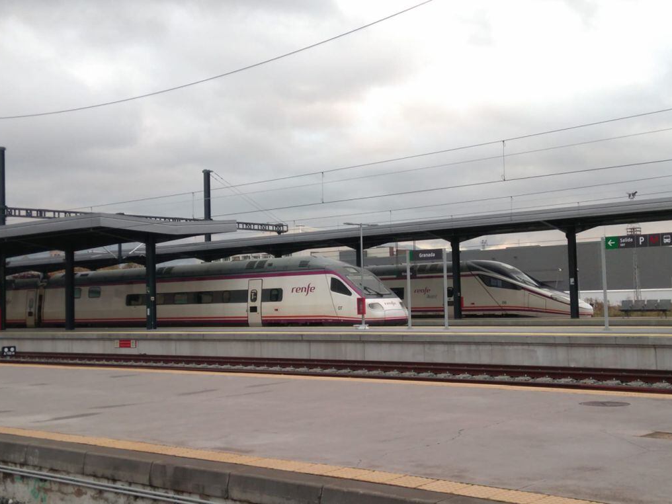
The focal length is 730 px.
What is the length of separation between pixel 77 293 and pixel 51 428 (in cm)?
2851

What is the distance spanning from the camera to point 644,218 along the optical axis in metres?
26.0

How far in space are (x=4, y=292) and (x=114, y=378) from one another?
68.6 feet

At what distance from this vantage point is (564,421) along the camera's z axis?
329 inches

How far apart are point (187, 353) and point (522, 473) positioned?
18.3 meters

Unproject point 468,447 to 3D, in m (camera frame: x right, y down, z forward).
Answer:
(1.29, 1.90, 7.05)

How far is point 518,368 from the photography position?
15.8 metres

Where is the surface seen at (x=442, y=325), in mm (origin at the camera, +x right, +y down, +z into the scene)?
(4292, 2964, 29207)

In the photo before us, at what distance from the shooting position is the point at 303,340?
2035 cm

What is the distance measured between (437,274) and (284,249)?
7.25 metres

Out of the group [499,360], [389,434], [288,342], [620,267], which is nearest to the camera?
[389,434]

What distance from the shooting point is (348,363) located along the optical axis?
17.8m

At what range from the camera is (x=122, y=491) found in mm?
6599

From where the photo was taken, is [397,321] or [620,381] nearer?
[620,381]

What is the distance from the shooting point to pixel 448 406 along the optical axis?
388 inches

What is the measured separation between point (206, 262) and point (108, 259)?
11780mm

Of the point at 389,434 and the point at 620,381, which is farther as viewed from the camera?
the point at 620,381

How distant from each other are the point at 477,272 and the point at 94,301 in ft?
59.7

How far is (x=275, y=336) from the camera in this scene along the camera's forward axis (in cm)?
2099

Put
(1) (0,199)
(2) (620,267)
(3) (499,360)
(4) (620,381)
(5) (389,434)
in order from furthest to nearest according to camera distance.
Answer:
1. (2) (620,267)
2. (1) (0,199)
3. (3) (499,360)
4. (4) (620,381)
5. (5) (389,434)

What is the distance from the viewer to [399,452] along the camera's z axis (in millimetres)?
6912

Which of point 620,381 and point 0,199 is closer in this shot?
point 620,381

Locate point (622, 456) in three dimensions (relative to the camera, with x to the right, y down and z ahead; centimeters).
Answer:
(256, 183, 650)
